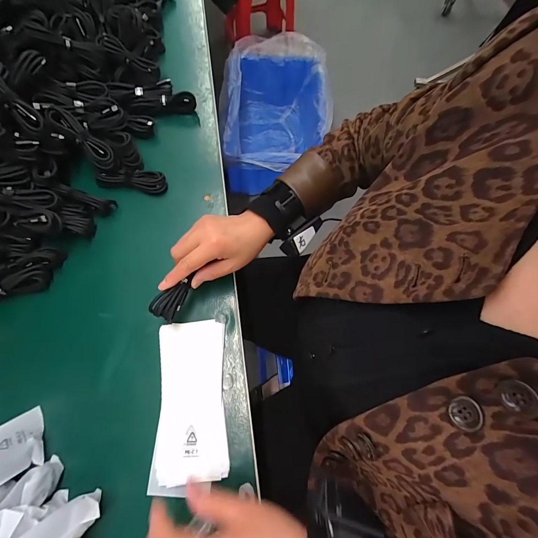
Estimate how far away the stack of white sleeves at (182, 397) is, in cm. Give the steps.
Endpoints: (197, 322), (184, 497)
Real span: about 21.4 cm
Span in pixels = sqrt((197 - 184)^2 + (497 - 322)^2) = 175 px
Focal length: about 290 px
Depth = focal length * real span / span in pixels = 290 * 21.4 / 175 = 35.5 cm
